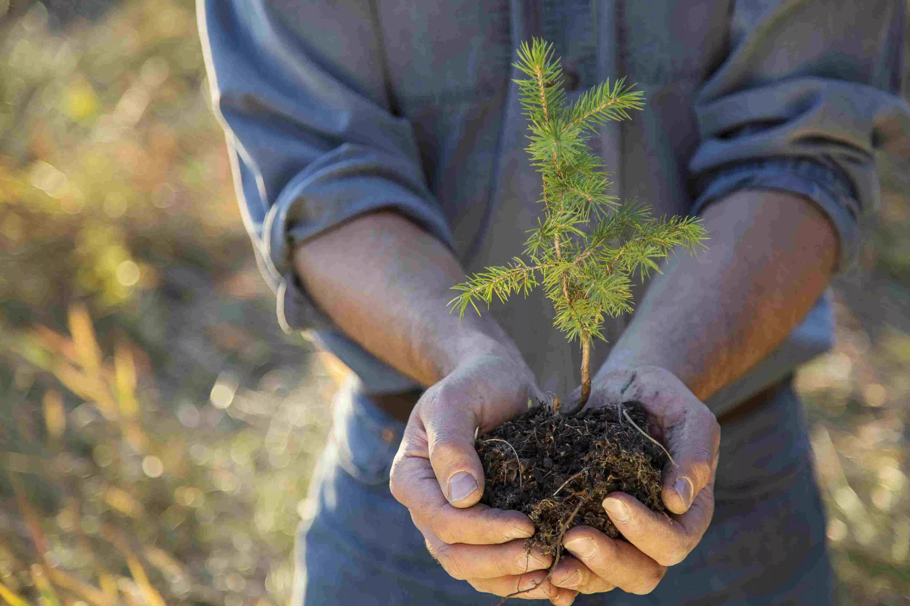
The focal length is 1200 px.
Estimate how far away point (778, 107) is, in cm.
90.2
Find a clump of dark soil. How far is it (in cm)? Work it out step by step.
Position in the image: (571, 468)
Opposite edges: (487, 479), (665, 457)
Size in the image = √((665 − 487)² + (479 − 457)²) = 179 px
Actual size ≈ 11.2 cm
Depth = focal length × actual size ÷ size in the image = 1200 × 11.2 ÷ 179 = 75.1 cm
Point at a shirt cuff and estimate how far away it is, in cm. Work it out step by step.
Position in the image: (333, 207)
Opposite edges: (271, 275), (404, 160)
Size in the image = √((404 − 271)² + (275 − 160)²) = 176 px
Actual size ≈ 12.9 cm
Depth = focal length × actual size ÷ size in the image = 1200 × 12.9 ÷ 176 = 88.0 cm
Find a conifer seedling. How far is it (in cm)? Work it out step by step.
Position in the image: (581, 298)
Opposite edges: (550, 48), (554, 567)
Size in the image = √((554 − 550)² + (567 − 48)²) = 519 px
Actual size ≈ 33.2 cm
Depth = focal length × actual size ÷ size in the image = 1200 × 33.2 ÷ 519 = 76.8 cm
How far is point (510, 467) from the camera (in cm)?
75.6
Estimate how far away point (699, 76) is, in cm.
93.0
